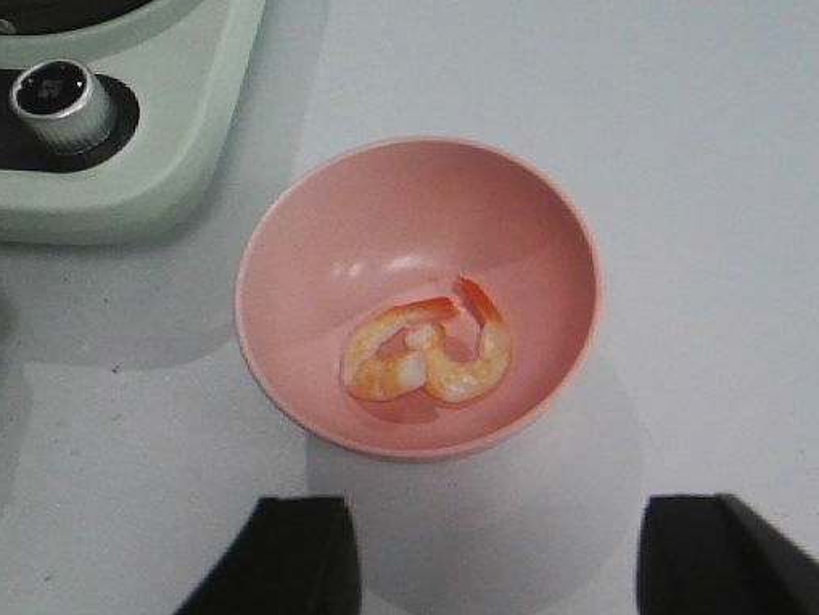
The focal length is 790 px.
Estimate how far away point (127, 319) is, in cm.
35.5
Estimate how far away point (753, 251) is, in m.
0.366
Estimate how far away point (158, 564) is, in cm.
30.8
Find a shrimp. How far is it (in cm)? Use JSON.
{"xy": [375, 377], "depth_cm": 31.9}
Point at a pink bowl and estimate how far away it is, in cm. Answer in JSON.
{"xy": [378, 231], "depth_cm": 33.8}
